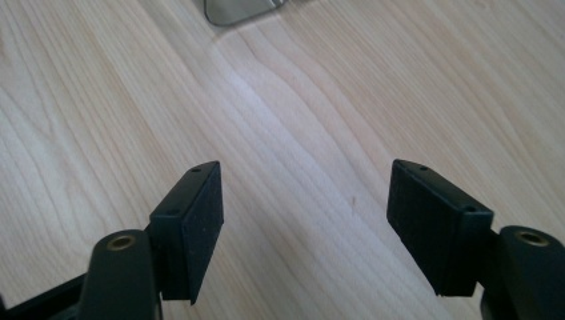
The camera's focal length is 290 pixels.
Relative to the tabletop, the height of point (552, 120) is 0.0 cm.
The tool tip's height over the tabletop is 3.5 cm.
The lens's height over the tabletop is 13.9 cm.
